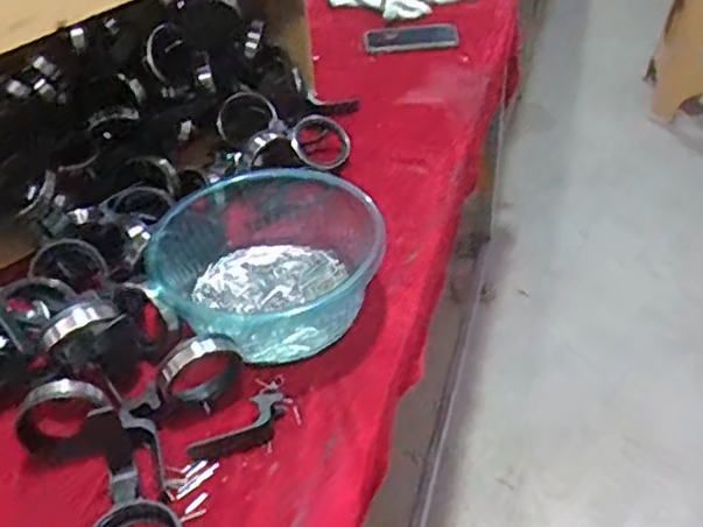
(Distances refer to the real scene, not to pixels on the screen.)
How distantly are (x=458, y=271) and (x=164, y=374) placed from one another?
57.32 inches

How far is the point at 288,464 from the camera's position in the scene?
1.928ft

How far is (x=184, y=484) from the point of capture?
0.580 metres

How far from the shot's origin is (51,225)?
75.8 cm

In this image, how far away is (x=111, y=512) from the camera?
1.774ft

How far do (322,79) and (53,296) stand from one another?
953mm

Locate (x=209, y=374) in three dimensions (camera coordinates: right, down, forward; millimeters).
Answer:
(-125, 98, 636)

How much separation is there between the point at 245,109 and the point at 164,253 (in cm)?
29.2

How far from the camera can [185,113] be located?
91.9cm

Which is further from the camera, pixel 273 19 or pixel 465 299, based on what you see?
pixel 465 299

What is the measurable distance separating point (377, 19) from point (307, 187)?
76.3 centimetres

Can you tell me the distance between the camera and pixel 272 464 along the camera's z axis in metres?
0.590

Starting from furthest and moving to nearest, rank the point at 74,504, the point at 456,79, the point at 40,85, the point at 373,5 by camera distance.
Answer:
the point at 373,5
the point at 456,79
the point at 40,85
the point at 74,504

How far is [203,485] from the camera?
1.895 feet

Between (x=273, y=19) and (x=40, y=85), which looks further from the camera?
(x=273, y=19)

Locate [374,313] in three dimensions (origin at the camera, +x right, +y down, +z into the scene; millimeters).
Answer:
(23, 49, 717)

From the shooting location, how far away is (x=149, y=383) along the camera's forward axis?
25.30 inches

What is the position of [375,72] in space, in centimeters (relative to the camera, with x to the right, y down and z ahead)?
(4.7, -36.9, 139.6)

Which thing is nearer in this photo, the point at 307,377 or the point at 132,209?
the point at 307,377

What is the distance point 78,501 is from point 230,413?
0.449 feet

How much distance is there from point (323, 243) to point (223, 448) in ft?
0.920

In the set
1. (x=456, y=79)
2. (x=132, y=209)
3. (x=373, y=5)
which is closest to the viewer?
(x=132, y=209)

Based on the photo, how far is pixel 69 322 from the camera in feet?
2.011
